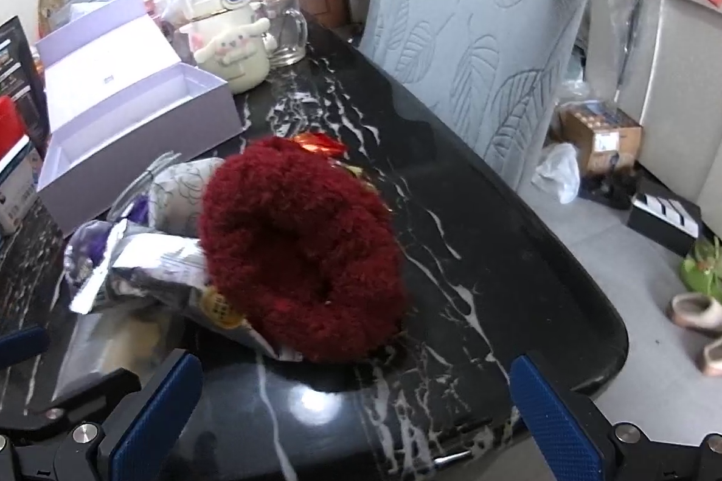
Compared with the spot now at the image centre, does the worktop located at (486, 265) slip out of the picture earlier or later when the camera turns left?
A: later
B: earlier
B
Suppose a pointer is wrongly resting on the worktop located at (486, 265) instead of the red scrunchie located at (304, 253). To fix it, should it slide left or right in the picture?
A: left
B: right
A
